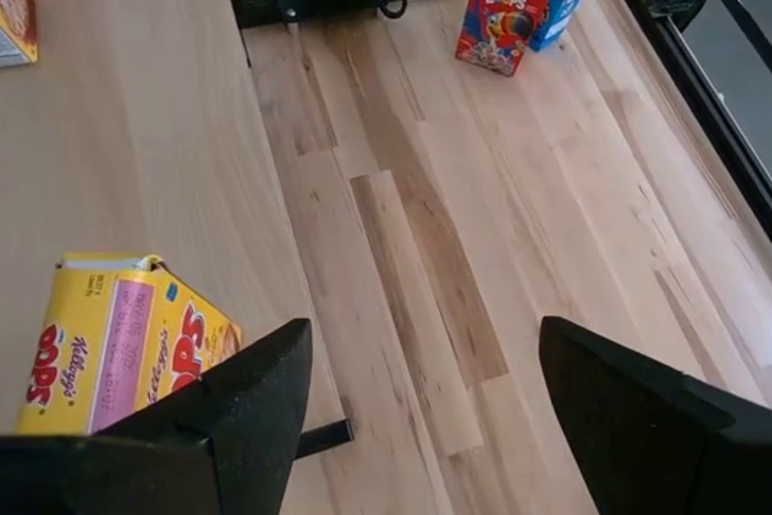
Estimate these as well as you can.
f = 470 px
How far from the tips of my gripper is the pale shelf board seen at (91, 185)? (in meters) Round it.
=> 0.29
